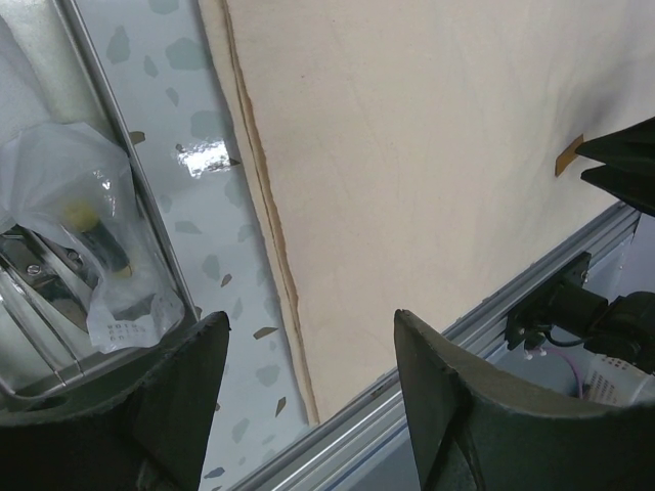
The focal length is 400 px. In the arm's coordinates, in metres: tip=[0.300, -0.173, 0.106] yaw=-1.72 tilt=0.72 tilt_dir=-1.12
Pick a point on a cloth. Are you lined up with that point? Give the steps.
Cloth: at (405, 128)
Spot straight below the gripper: (215, 230)
Offset right in the image ≈ 0.136 m
Offset up in the image ≈ 0.042 m
Image right, in the arm's axes = (cos(yaw), sin(yaw)) = (cos(-1.72), sin(-1.72)) = (-0.149, -0.989)
Image up, in the arm's axes = (-sin(yaw), cos(yaw)) = (0.989, -0.149)
Move = offset right × image right + offset up × image up = 0.136 × (-0.149, -0.989) + 0.042 × (0.989, -0.149) = (0.021, -0.141) m
Target = tip + move = (0.300, -0.173) + (0.021, -0.141) = (0.321, -0.314) m
Length of the move = √(0.021² + (-0.141)²) = 0.143 m
Lined up (within 0.02 m)? 0.143 ≥ 0.02, so no
